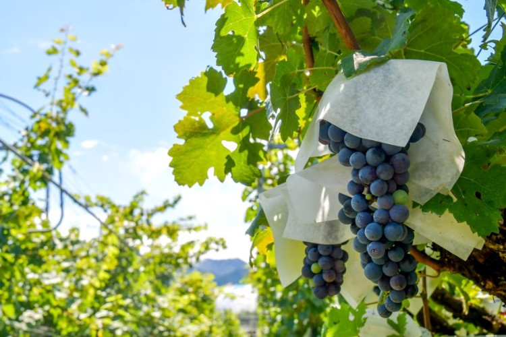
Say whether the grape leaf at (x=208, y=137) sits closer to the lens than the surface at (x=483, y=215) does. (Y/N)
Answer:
N
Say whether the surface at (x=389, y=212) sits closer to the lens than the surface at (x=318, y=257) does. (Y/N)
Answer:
Y
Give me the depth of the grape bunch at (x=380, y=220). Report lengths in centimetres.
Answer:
68.1 centimetres
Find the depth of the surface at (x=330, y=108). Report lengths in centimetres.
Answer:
69.9 centimetres
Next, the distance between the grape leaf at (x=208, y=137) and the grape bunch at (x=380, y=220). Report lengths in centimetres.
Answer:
32.1 centimetres
